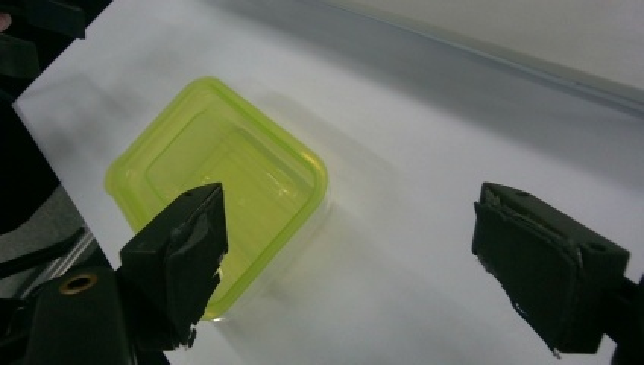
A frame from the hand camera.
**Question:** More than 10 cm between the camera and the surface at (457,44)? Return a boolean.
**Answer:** true

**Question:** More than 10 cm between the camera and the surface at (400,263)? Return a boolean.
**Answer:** true

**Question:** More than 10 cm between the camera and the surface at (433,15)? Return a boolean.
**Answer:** true

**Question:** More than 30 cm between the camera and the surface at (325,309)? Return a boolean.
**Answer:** false

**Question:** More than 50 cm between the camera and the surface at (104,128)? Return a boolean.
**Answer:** false

